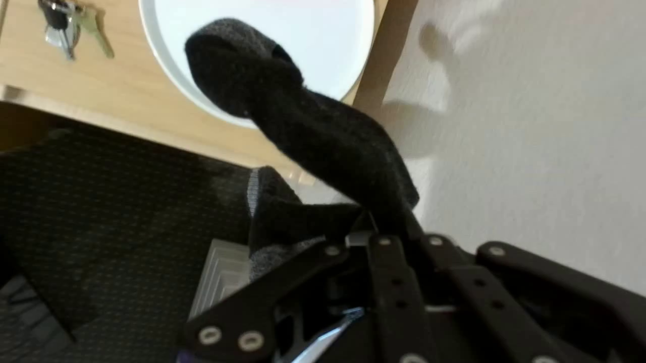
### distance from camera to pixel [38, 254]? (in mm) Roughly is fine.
1037 millimetres

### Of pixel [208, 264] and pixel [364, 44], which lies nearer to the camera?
pixel [364, 44]

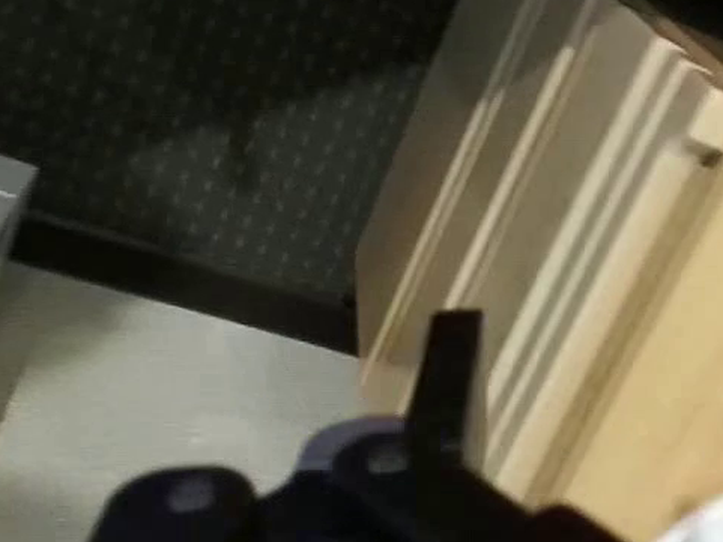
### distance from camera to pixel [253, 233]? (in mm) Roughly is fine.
1239 millimetres

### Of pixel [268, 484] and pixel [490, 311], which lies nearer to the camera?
pixel [490, 311]

